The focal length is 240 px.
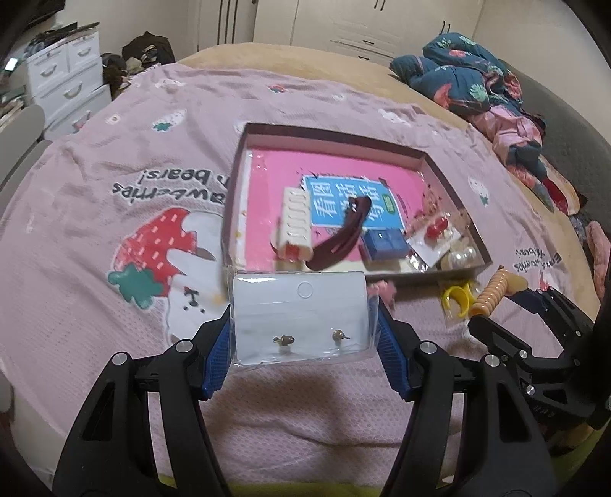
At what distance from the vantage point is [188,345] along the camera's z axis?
0.240 ft

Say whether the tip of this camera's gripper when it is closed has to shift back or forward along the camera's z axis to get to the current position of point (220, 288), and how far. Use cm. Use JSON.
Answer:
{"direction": "forward", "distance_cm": 5.5}

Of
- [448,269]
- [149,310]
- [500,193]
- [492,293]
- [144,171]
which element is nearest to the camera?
[492,293]

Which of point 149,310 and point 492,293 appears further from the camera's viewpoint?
point 149,310

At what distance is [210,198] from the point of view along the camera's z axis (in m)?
0.241

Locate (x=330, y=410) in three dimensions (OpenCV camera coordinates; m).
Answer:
(0.019, 0.123, 0.143)

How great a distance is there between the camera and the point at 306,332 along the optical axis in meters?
0.100

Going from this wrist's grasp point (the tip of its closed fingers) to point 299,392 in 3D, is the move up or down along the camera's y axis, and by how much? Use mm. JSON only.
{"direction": "down", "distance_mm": 74}

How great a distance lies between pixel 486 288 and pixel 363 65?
1.439 metres

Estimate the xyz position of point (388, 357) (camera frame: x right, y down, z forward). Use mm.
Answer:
(33, 45, 82)

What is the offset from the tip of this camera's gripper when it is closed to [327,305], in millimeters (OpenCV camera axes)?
(11, -6, -25)

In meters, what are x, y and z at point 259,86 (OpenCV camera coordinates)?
(-0.102, -0.347, 0.429)

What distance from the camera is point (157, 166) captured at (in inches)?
9.96

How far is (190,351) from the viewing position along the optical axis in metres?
0.070

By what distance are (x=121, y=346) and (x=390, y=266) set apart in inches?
10.37

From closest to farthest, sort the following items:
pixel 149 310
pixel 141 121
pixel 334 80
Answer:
1. pixel 149 310
2. pixel 141 121
3. pixel 334 80

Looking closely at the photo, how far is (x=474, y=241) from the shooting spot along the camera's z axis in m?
0.257

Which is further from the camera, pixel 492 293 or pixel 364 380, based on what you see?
pixel 364 380

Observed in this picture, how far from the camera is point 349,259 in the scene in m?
0.230

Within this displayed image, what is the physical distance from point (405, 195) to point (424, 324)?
18.8 cm

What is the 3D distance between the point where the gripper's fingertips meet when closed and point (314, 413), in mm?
90

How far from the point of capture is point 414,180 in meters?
0.347

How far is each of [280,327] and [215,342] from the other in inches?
1.17

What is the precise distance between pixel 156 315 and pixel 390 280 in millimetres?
195

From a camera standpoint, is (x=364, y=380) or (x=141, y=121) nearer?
(x=364, y=380)

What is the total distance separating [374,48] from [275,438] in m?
2.854

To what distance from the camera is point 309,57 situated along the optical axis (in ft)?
3.012
